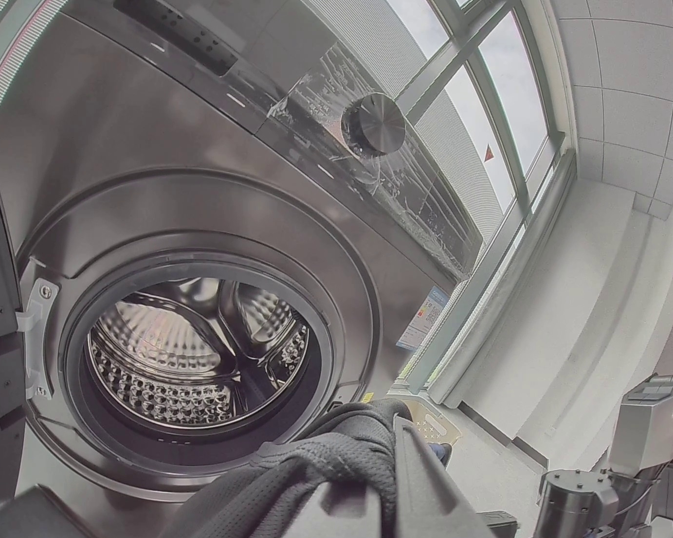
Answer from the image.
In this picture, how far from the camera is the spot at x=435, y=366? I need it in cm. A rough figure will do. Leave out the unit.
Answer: 193
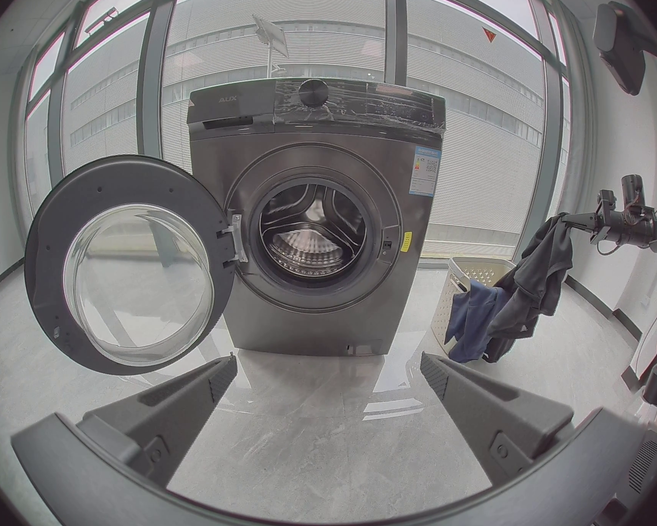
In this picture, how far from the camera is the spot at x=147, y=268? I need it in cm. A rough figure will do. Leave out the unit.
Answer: 28
